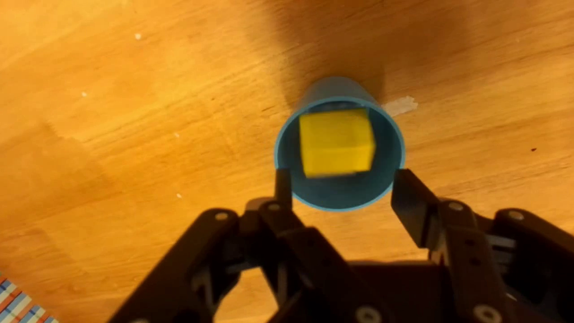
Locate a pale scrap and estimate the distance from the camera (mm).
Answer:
(400, 106), 270 mm

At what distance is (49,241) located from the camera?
1.487ft

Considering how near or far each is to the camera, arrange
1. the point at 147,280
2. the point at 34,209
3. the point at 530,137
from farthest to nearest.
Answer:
the point at 34,209 > the point at 530,137 > the point at 147,280

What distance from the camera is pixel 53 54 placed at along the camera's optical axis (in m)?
0.299

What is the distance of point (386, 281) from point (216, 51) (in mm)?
238

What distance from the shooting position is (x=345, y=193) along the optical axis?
8.54 inches

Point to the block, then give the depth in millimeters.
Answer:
[336, 143], 198 millimeters

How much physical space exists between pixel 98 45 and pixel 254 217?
255 millimetres

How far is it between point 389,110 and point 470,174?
0.318 feet

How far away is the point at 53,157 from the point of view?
1.205 feet

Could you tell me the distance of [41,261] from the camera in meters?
0.484

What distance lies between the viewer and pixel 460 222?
4.49 inches

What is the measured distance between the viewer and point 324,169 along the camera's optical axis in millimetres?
206

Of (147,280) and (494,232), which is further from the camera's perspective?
(494,232)

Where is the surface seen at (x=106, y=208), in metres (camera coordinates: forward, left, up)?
(0.400, 0.222, -0.055)

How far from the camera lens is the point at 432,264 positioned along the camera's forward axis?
3.85 inches

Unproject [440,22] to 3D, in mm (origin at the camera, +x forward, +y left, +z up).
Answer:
(234, -108, 100)

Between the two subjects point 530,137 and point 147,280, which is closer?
point 147,280

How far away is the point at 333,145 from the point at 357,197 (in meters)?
0.038
